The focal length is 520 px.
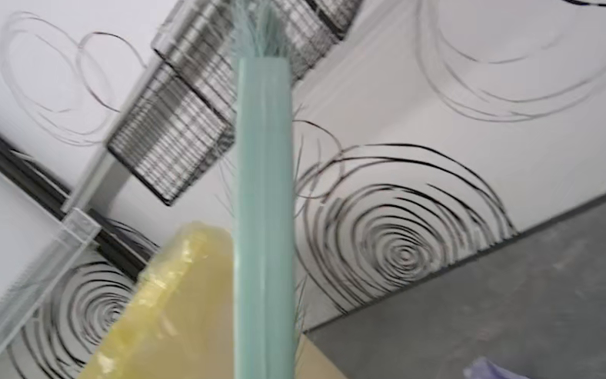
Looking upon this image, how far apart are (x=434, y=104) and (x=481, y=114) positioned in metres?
0.049

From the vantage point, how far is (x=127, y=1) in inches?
24.57

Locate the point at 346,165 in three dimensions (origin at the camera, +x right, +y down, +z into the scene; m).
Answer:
(0.053, -0.025, 0.683)

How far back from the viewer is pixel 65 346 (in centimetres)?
81.5

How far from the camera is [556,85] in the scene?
20.98 inches

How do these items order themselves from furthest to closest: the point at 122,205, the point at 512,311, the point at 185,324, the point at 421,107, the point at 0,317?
the point at 122,205
the point at 0,317
the point at 421,107
the point at 512,311
the point at 185,324

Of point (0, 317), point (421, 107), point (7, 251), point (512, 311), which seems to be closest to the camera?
point (512, 311)

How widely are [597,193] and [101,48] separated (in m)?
0.609

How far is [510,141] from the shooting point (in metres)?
0.582

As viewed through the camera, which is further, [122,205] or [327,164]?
[122,205]

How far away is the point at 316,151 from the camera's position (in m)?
0.686

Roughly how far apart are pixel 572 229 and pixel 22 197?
2.704 feet

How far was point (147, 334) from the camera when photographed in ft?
1.308

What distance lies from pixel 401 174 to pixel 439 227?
0.085 meters

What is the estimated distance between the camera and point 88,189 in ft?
2.746

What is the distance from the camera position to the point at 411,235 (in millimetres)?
703

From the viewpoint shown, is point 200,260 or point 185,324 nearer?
point 185,324

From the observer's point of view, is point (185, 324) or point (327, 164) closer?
point (185, 324)

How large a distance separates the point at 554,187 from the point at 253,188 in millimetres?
579

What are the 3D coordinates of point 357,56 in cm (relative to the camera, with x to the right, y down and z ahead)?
(5.6, -13.3, 59.2)

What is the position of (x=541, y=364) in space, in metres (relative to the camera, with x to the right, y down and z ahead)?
(0.201, 0.142, 0.445)

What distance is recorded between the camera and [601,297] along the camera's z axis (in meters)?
0.447

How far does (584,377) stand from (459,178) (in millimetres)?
272
